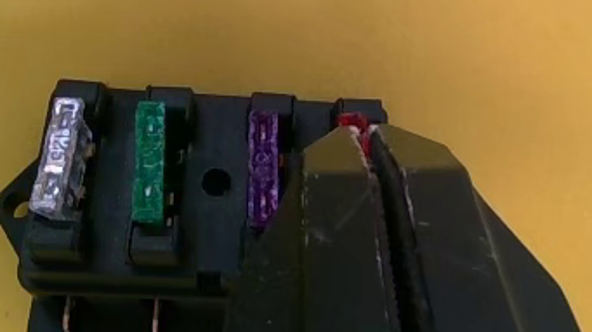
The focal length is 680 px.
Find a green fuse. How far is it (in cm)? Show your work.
Position in the image: (150, 113)
Edge pixels: (148, 101), (148, 223)
Size in pixels = 223 - 101 = 122 px
Physical size ~ 2.2 cm
Depth = focal length * physical size / size in pixels = 680 * 2.2 / 122 = 12.3 cm
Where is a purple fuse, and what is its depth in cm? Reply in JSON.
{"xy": [261, 122], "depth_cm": 12.4}
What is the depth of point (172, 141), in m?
0.12
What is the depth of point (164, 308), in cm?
12.3
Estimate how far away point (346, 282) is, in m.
0.06
